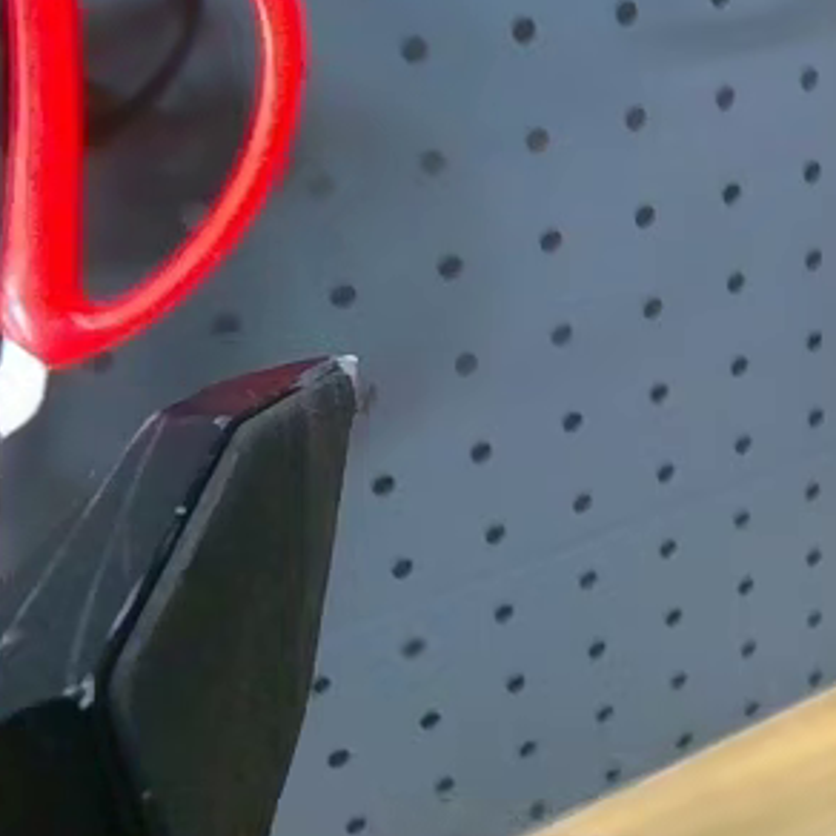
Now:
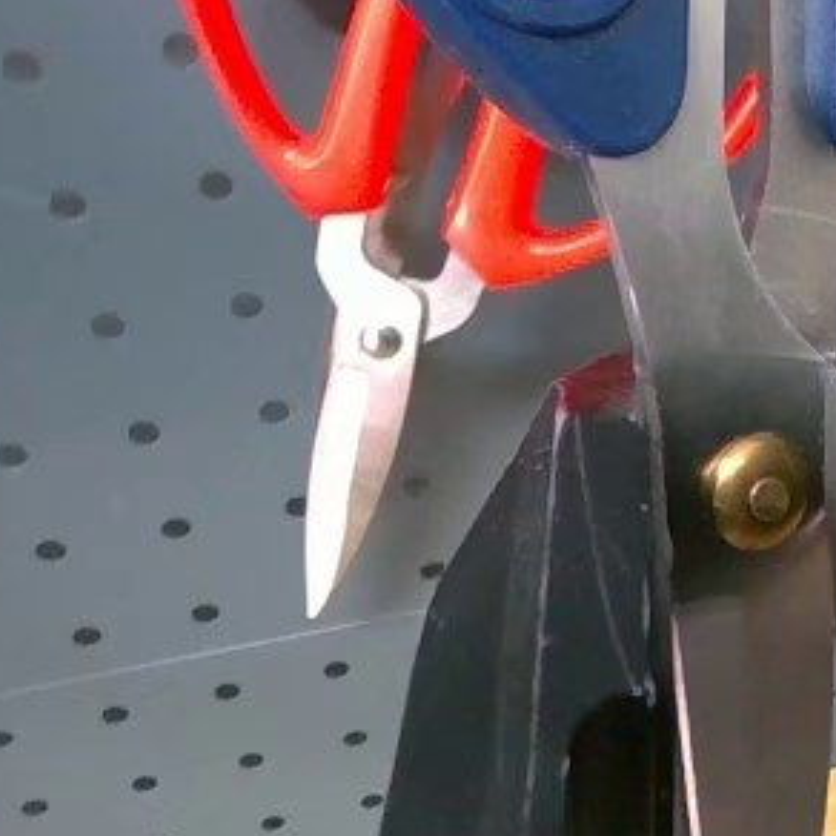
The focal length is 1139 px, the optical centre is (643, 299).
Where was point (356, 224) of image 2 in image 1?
out of view
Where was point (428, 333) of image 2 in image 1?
out of view
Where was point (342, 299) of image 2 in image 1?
out of view
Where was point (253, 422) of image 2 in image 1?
out of view
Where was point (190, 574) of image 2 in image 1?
out of view
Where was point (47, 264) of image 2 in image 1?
out of view
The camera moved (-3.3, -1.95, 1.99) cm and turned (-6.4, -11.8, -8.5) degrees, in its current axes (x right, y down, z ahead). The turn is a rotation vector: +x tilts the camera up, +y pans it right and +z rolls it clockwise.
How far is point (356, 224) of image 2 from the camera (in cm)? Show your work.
Match in image 1: out of view, so can't triangulate
Depth by eye: about 17.5 cm
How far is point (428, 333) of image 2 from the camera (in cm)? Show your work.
Match in image 1: out of view, so can't triangulate
Depth by eye: about 19.1 cm
